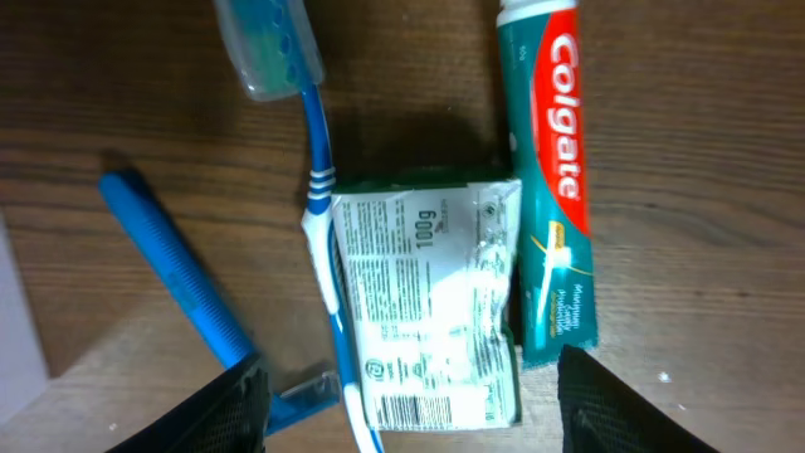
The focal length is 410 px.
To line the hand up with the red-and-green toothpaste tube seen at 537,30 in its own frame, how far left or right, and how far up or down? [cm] It's 3.8 centimetres to the right and 7.3 centimetres up.
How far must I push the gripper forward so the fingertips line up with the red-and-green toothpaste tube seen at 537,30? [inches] About 2.0 inches, forward only.
